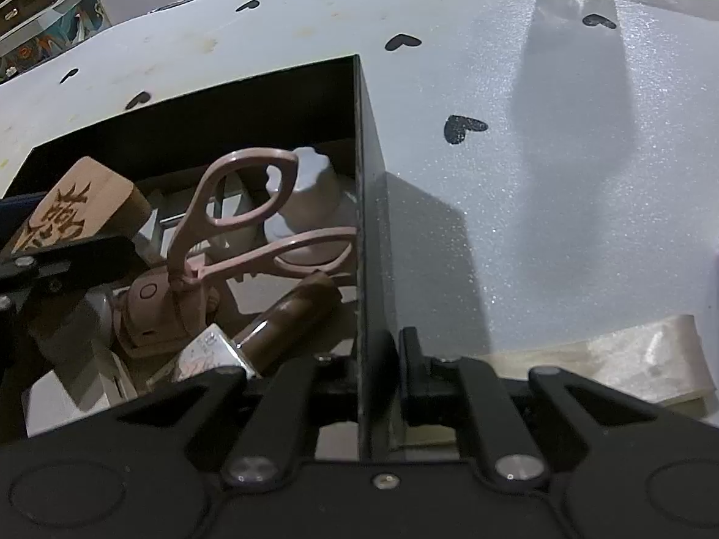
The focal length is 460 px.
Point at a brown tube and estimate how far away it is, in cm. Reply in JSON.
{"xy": [273, 331], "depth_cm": 16.1}
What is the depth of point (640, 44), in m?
0.280
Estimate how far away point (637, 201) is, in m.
0.194
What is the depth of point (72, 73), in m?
0.449
